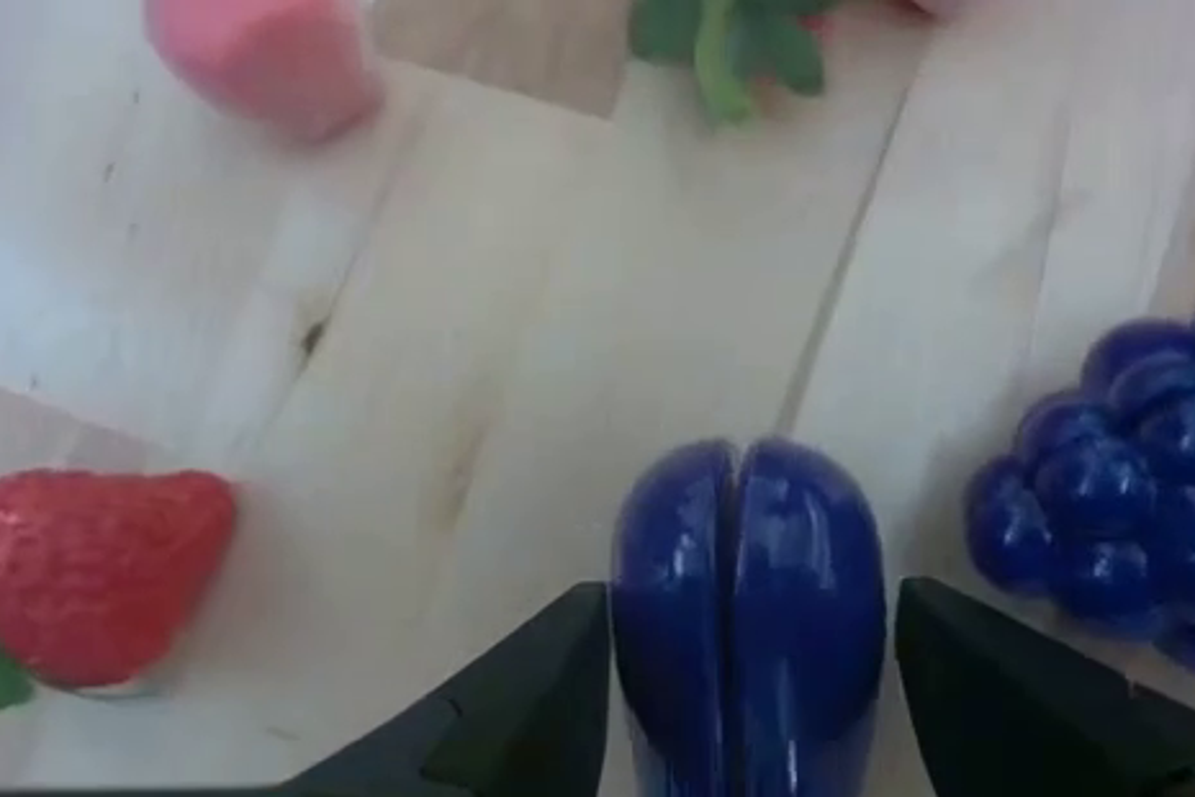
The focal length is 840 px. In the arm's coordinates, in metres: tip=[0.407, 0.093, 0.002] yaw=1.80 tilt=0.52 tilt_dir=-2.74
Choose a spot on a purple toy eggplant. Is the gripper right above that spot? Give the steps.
Purple toy eggplant: pixel (746, 641)
Spot straight below the gripper: (756, 608)
Offset right in the picture: about -0.002 m
Offset up in the picture: about -0.004 m
Picture right, in the arm's axes = (cos(yaw), sin(yaw)) = (cos(1.80), sin(1.80)) = (-0.227, 0.974)
Picture up, in the arm's axes = (-sin(yaw), cos(yaw)) = (-0.974, -0.227)
Move = offset right * picture right + offset up * picture up = -0.002 * (-0.227, 0.974) + (-0.004) * (-0.974, -0.227) = (0.004, -0.001) m
Goal = tip + move = (0.407, 0.093) + (0.004, -0.001) = (0.411, 0.092) m
Length of the move = sqrt(0.004^2 + (-0.001)^2) = 0.004 m
Lined up (within 0.02 m)? 0.004 < 0.02, so yes
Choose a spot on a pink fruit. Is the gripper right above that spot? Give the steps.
Pink fruit: pixel (263, 60)
Spot straight below the gripper: (756, 608)
Offset right in the picture: about -0.070 m
Offset up in the picture: about 0.076 m
Picture right, in the arm's axes = (cos(yaw), sin(yaw)) = (cos(1.80), sin(1.80)) = (-0.227, 0.974)
Picture up, in the arm's axes = (-sin(yaw), cos(yaw)) = (-0.974, -0.227)
Move = offset right * picture right + offset up * picture up = -0.070 * (-0.227, 0.974) + 0.076 * (-0.974, -0.227) = (-0.058, -0.085) m
Goal = tip + move = (0.407, 0.093) + (-0.058, -0.085) = (0.349, 0.008) m
Length of the move = sqrt((-0.058)^2 + (-0.085)^2) = 0.103 m
Lined up (within 0.02 m)? 0.103 >= 0.02, so no
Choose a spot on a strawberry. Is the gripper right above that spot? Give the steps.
Strawberry: pixel (73, 572)
Spot straight below the gripper: (756, 608)
Offset right in the picture: about -0.088 m
Offset up in the picture: about 0.004 m
Picture right, in the arm's axes = (cos(yaw), sin(yaw)) = (cos(1.80), sin(1.80)) = (-0.227, 0.974)
Picture up, in the arm's axes = (-sin(yaw), cos(yaw)) = (-0.974, -0.227)
Move = offset right * picture right + offset up * picture up = -0.088 * (-0.227, 0.974) + 0.004 * (-0.974, -0.227) = (0.016, -0.087) m
Goal = tip + move = (0.407, 0.093) + (0.016, -0.087) = (0.423, 0.006) m
Length of the move = sqrt(0.016^2 + (-0.087)^2) = 0.088 m
Lined up (within 0.02 m)? 0.088 >= 0.02, so no
